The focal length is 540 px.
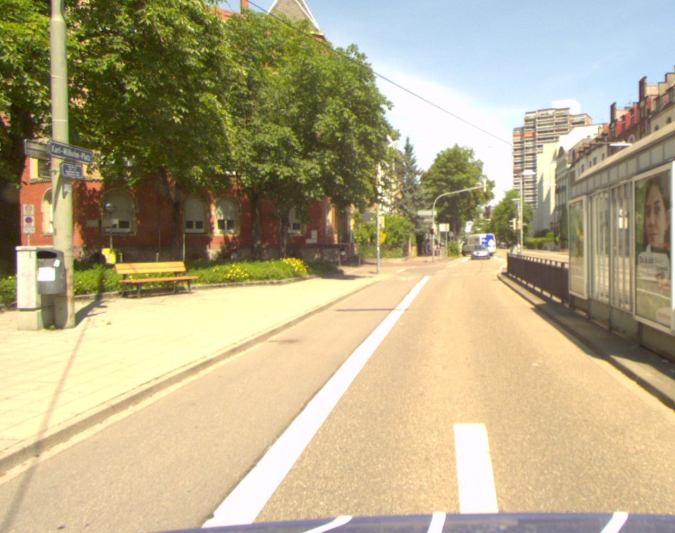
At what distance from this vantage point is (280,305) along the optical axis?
1420 centimetres

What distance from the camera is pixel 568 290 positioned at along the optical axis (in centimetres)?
1031

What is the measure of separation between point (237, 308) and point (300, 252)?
26278 millimetres

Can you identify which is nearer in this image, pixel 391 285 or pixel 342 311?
pixel 342 311

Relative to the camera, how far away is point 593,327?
874 centimetres

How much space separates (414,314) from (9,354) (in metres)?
7.43

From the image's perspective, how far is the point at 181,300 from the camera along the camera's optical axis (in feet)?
48.9

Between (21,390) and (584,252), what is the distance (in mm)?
8137

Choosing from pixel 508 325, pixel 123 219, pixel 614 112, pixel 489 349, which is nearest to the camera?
pixel 489 349

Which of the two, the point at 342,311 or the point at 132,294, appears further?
the point at 132,294

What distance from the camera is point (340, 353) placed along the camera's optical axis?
8.40 meters

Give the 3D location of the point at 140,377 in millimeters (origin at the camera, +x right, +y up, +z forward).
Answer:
(-2247, -1320, 7124)

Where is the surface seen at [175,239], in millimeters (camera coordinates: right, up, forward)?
(-8912, 1647, 33717)

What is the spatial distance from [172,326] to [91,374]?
364 centimetres

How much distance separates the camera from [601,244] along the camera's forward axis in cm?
799

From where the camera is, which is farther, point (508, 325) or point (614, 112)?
point (614, 112)

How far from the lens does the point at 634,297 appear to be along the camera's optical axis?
20.5ft

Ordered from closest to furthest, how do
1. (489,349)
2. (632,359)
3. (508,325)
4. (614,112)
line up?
(632,359)
(489,349)
(508,325)
(614,112)

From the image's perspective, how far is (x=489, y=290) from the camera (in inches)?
689

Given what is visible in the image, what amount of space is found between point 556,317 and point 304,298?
7515 millimetres

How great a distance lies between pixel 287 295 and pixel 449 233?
47.7 metres

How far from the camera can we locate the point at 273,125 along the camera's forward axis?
2246 cm

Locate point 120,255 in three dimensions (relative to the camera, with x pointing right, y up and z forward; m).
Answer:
(-12.24, 0.76, 34.97)
